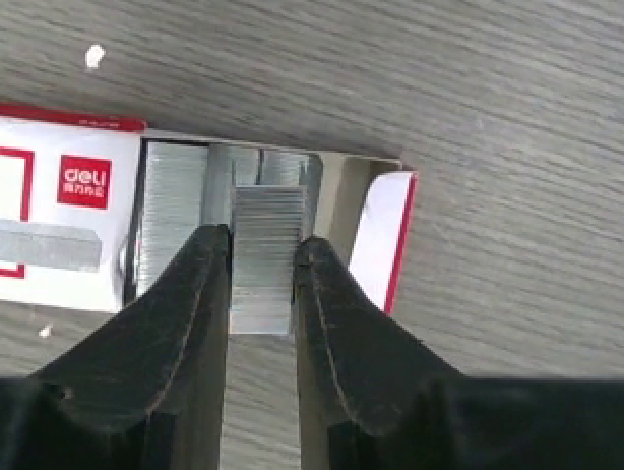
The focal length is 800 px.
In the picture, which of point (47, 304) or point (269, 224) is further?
point (47, 304)

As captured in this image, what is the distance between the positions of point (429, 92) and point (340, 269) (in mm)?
59

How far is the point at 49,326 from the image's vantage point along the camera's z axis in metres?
0.177

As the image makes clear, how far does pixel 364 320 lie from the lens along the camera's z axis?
10.2 centimetres

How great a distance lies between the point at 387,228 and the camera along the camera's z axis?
0.162 m

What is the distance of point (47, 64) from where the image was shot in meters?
0.159

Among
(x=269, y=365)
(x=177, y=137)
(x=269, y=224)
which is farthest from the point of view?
(x=269, y=365)

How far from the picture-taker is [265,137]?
0.548 ft

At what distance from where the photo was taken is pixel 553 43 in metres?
0.165

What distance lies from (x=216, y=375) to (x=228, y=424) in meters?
0.083

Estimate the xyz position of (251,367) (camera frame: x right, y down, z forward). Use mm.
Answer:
(-14, 29, 183)

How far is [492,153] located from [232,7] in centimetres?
6.3

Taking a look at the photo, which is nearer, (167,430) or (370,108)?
(167,430)

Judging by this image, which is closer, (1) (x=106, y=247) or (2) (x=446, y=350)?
(1) (x=106, y=247)

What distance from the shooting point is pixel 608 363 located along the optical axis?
0.619 ft

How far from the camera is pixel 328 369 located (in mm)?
86

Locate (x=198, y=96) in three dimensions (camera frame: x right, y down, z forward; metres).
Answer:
(-0.024, -0.029, 0.163)

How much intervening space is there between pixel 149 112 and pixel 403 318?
7.2cm

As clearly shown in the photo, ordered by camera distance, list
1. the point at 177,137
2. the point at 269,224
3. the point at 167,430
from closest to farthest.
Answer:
1. the point at 167,430
2. the point at 269,224
3. the point at 177,137

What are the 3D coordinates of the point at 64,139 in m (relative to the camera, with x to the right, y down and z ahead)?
(-0.049, -0.019, 0.153)

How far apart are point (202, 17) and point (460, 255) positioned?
0.076 meters

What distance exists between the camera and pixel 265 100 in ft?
0.539

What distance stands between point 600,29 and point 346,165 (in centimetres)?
6.0
